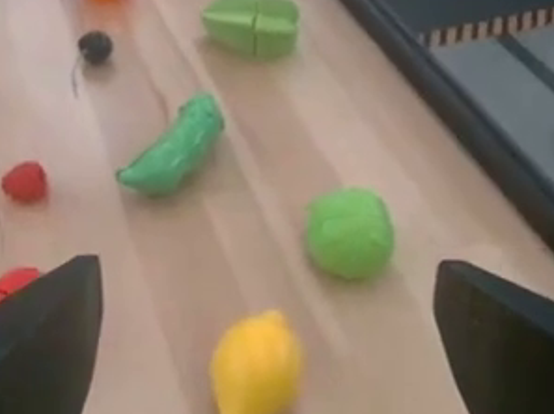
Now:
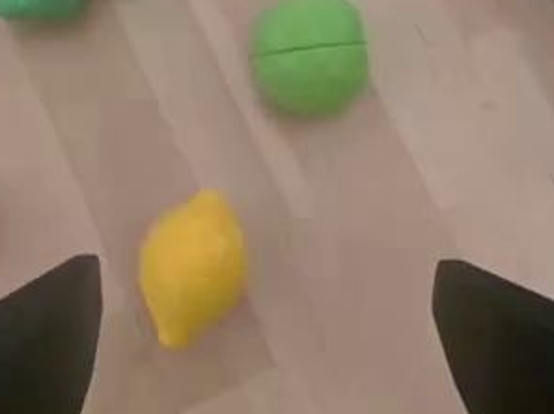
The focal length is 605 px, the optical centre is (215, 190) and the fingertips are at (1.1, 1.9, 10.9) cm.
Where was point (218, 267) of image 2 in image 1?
[280, 365]
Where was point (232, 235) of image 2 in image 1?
[291, 344]
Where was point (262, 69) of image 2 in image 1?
[312, 237]
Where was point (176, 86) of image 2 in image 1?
[242, 249]
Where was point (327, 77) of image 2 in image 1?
[364, 240]
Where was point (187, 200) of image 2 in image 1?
[255, 315]
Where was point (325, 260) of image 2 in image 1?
[361, 391]
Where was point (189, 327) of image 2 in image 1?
out of view
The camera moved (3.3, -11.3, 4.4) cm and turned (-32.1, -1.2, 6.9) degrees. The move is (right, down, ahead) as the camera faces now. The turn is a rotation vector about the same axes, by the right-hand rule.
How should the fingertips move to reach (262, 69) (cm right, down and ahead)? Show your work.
Match in image 1: (312, 237)
Lens distortion: small
Without the rotation = (312, 237) rotated by (32.1, 1.2, -6.9) degrees = (322, -142)
Disparity in y = -142 - 69 = -211 px
Pixels from centre = -142 - 190 = -332 px
Depth = (focal length * move down - pixels from centre * move ahead) / disparity = (605 * (-11.3) - (-332) * 4.4) / (-211) = (-6836.5 - (-1460.8)) / (-211) = -5375.7 / (-211) = 25.5 cm
Right of the camera = (x - centre x) * depth / focal length = (262 - 215) * 25.5 / 605 = 2.0 cm
Down from the camera = (y - centre y) * depth / focal length = (69 - 190) * 25.5 / 605 = -5.1 cm
From the fingertips = (right, down, depth) - fingertips = (2.0, -5.1, 25.5) - (1.1, 1.9, 10.9) = (0.9, -7.0, 14.6) cm
Between the fingers? no
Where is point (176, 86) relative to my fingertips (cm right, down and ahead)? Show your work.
Match in image 1: (242, 249)
Lens distortion: small
Without the rotation = (242, 249) rotated by (32.1, 1.2, -6.9) degrees = (244, -117)
Disparity in y = -117 - 86 = -203 px
Pixels from centre = -117 - 190 = -307 px
Depth = (focal length * move down - pixels from centre * move ahead) / disparity = (605 * (-11.3) - (-307) * 4.4) / (-203) = (-6836.5 - (-1350.8)) / (-203) = -5485.7 / (-203) = 27.0 cm
Right of the camera = (x - centre x) * depth / focal length = (176 - 215) * 27.0 / 605 = -1.7 cm
Down from the camera = (y - centre y) * depth / focal length = (86 - 190) * 27.0 / 605 = -4.6 cm
From the fingertips = (right, down, depth) - fingertips = (-1.7, -4.6, 27.0) - (1.1, 1.9, 10.9) = (-2.8, -6.5, 16.1) cm
Between the fingers? no
